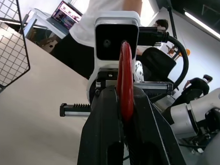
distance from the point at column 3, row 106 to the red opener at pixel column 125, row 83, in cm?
Approximately 30.6 cm.
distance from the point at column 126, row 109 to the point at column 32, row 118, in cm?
Approximately 30.4 cm.
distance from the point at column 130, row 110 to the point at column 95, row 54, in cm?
Approximately 11.9 cm.
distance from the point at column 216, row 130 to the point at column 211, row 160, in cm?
Approximately 6.0 cm.
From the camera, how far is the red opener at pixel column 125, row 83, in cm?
Approximately 7.0 cm.
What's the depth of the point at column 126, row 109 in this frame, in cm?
Approximately 6.7 cm.
